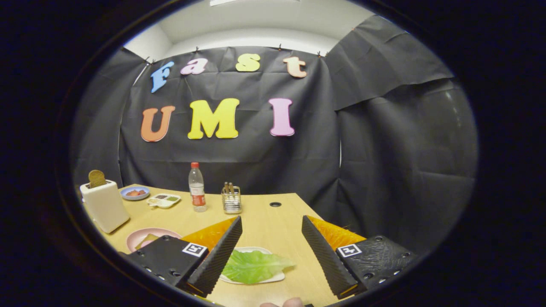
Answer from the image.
For this image, is the tabletop seen at 273,221 less than 90 cm away from the camera?
A: No
B: Yes
B
How much greater is the camera distance to pixel 330,114 than to pixel 349,86?
A: 33.3 cm
B: 18.4 cm
C: 5.6 cm
D: 10.1 cm
B
Order pixel 211,75 and pixel 386,111 by distance to the camera: which is closest?
A: pixel 211,75
B: pixel 386,111
B
Using depth, how far is pixel 349,86 from the tabletop seen at 273,221?
A: 102.0 cm
B: 195.3 cm
A
Camera distance of pixel 303,168?
A: 54.7 cm
B: 94.6 cm
C: 163.9 cm
B
